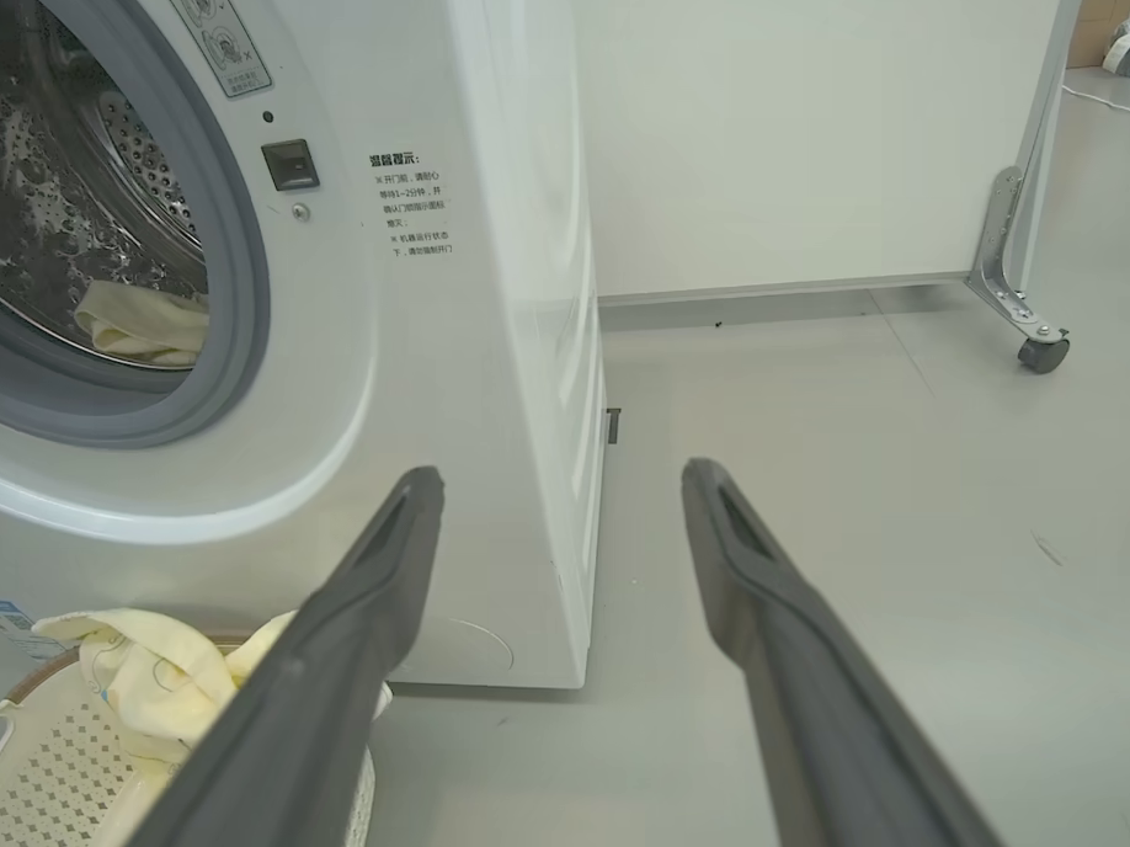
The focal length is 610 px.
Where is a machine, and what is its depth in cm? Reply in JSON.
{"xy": [262, 137], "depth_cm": 28.1}
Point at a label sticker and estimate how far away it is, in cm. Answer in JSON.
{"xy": [229, 38], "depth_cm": 25.6}
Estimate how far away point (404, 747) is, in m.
0.526
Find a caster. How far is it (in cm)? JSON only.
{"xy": [1039, 356], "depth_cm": 83.2}
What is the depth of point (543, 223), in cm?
39.3
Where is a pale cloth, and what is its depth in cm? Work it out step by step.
Pixel: (148, 325)
Edge pixels: (132, 357), (149, 289)
Apparent size = sqrt((149 - 132)^2 + (357 - 289)^2) = 70 px
Actual size ≈ 5.7 cm
Depth = focal length * actual size / apparent size = 610 * 5.7 / 70 = 49.7 cm
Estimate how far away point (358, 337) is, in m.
0.339
